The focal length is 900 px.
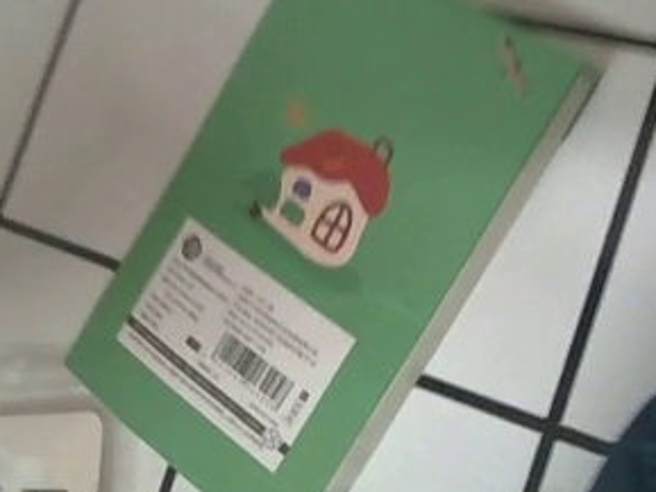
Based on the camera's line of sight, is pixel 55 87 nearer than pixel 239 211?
No

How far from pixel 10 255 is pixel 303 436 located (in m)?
0.132

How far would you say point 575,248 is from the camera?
0.726 feet

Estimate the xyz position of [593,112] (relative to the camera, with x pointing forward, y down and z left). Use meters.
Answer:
(0.226, -0.034, -0.068)

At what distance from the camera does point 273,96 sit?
0.822ft

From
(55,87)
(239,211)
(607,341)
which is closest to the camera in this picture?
(607,341)

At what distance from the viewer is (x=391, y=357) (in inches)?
8.83

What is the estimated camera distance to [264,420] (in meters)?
0.236

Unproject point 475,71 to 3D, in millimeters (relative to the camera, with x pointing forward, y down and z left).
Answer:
(225, -44, -38)

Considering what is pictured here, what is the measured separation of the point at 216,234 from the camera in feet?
0.825

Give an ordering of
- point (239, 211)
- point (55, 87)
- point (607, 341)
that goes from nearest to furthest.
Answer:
point (607, 341)
point (239, 211)
point (55, 87)

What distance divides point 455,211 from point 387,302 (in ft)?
0.094

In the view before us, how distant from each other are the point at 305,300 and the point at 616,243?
0.264 feet

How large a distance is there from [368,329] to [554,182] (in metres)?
0.061

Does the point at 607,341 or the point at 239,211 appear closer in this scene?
the point at 607,341

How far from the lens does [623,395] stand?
210mm

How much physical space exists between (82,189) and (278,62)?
86 mm

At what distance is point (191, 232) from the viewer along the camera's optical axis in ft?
0.839

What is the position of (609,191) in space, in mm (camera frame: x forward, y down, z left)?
(220, -14, -71)

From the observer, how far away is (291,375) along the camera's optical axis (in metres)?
0.235

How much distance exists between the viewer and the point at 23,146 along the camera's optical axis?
312 millimetres

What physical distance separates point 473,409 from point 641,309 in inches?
1.92

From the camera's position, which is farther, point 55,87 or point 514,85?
point 55,87
